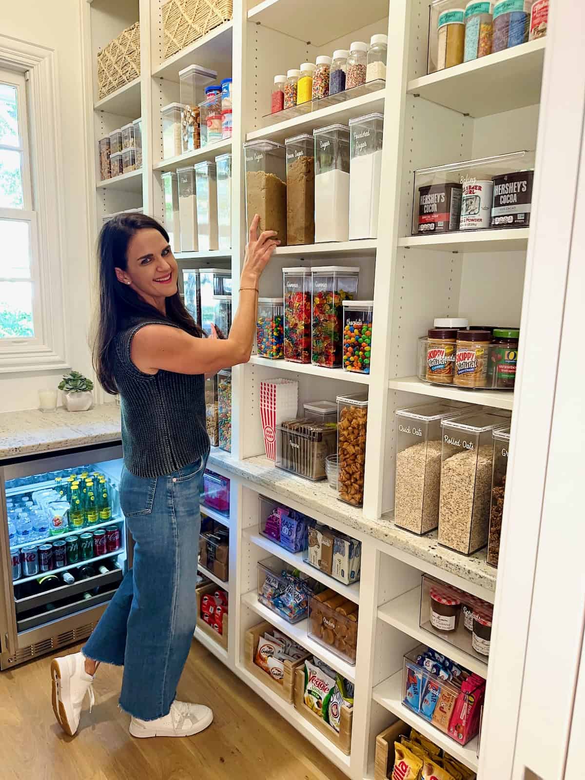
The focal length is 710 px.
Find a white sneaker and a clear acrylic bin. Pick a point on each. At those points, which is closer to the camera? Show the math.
White sneaker: pixel (175, 721), depth: about 202.5 cm
Clear acrylic bin: pixel (466, 479), depth: about 154.6 cm
Compare the depths: 154.6 < 202.5
Answer: clear acrylic bin
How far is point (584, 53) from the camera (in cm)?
86.1
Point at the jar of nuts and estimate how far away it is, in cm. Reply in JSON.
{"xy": [351, 447], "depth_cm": 178.4}
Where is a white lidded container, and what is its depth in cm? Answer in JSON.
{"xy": [365, 175], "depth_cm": 167.2}
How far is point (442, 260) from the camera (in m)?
1.727
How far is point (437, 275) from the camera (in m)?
1.727
